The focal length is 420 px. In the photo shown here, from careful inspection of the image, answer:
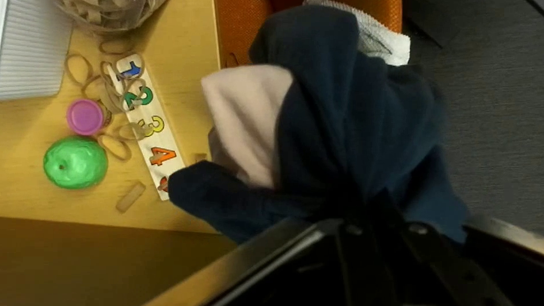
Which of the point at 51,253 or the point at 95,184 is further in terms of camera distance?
the point at 95,184

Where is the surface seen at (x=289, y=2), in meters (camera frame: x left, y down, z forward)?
(-0.034, -0.284, 0.807)

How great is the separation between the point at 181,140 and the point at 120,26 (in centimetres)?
18.5

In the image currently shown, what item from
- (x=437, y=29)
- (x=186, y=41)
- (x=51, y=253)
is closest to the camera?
(x=51, y=253)

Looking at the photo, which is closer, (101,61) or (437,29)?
(101,61)

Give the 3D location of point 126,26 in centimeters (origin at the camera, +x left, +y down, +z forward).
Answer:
(17.6, -15.3, 52.9)

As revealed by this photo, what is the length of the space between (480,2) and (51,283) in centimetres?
139.1

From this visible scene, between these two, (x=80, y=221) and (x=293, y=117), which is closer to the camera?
(x=293, y=117)

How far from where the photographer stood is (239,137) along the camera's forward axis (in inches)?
6.57

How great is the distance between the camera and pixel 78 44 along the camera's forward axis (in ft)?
2.084

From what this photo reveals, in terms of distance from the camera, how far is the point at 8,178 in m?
0.678

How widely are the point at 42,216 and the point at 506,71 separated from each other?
136.0 centimetres

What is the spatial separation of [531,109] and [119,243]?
1.340m

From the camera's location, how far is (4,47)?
1.618ft

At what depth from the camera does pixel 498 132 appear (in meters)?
1.381

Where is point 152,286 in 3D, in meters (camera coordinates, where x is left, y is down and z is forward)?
(0.136, 0.153, 0.485)

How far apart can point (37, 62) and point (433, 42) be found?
3.574ft

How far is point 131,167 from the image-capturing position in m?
0.656

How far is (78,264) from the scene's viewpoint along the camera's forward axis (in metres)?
0.530

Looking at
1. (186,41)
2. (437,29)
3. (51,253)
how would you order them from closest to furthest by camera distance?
(51,253) → (186,41) → (437,29)

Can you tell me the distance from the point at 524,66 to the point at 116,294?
1397 millimetres

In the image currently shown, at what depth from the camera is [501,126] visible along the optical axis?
1378 millimetres

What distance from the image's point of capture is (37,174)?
0.673 meters
